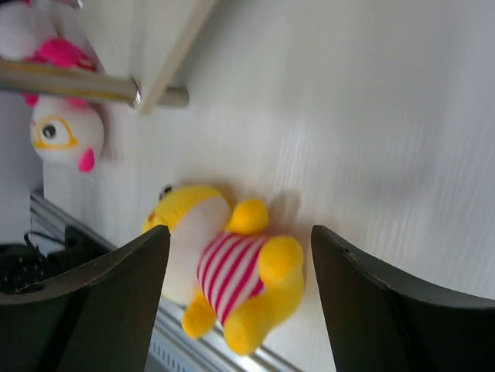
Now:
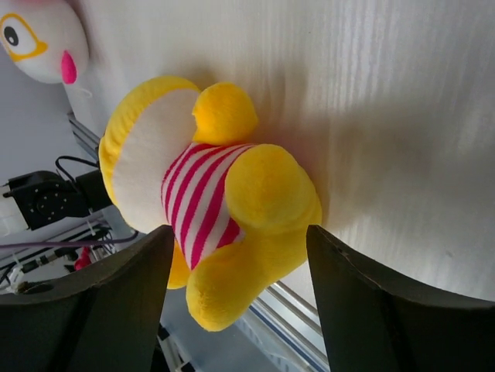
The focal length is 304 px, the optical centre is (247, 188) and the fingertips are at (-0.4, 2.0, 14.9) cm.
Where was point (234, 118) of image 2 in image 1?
[258, 219]
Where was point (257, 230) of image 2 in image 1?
[275, 287]
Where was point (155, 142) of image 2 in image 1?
[198, 228]
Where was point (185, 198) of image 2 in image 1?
[224, 266]
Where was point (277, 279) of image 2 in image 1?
[279, 324]
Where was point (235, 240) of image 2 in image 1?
[260, 294]
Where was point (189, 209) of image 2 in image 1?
[228, 273]
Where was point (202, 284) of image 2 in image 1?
[244, 319]
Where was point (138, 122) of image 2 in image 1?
[189, 213]
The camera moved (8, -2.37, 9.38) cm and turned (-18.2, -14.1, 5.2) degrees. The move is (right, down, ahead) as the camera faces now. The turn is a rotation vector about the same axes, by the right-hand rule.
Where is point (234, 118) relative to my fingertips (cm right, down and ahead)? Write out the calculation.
Same point in image 1: (258, 219)
Lens distortion: small
With the camera's turn undone = (258, 219) rotated by (18.2, 14.1, -5.2) degrees = (335, 115)
Parallax in x = 335 - 234 = 101 px
Pixels from centre = 335 - 247 = 88 px
Depth = (focal length · move right - pixels from centre · move ahead) / parallax = (304 · 8 - 88 · 9.38) / 101 = (2432 - 825.44) / 101 = 1606.56 / 101 = 15.9 cm
Right of the camera = (x - centre x) · depth / focal length = (234 - 247) · 15.9 / 304 = -0.7 cm
Down from the camera = (y - centre y) · depth / focal length = (118 - 188) · 15.9 / 304 = -3.7 cm
Offset = (right, down, depth) - fingertips = (-0.7, -3.7, 15.9) - (-0.4, 2.0, 14.9) = (-0.3, -5.7, 1.0) cm
If I closed now, would that point be between the fingertips? no
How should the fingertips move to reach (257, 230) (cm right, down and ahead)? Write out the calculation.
Same point in image 1: (275, 287)
Lens distortion: small
With the camera's turn undone = (275, 287) rotated by (18.2, 14.1, -5.2) degrees = (356, 183)
Parallax in x = 356 - 257 = 99 px
Pixels from centre = 356 - 247 = 109 px
Depth = (focal length · move right - pixels from centre · move ahead) / parallax = (304 · 8 - 109 · 9.38) / 99 = (2432 - 1022.42) / 99 = 1409.58 / 99 = 14.2 cm
Right of the camera = (x - centre x) · depth / focal length = (257 - 247) · 14.2 / 304 = 0.5 cm
Down from the camera = (y - centre y) · depth / focal length = (230 - 188) · 14.2 / 304 = 2.0 cm
Offset = (right, down, depth) - fingertips = (0.5, 2.0, 14.2) - (-0.4, 2.0, 14.9) = (0.9, 0.0, -0.7) cm
If I closed now, would that point be between the fingertips? yes
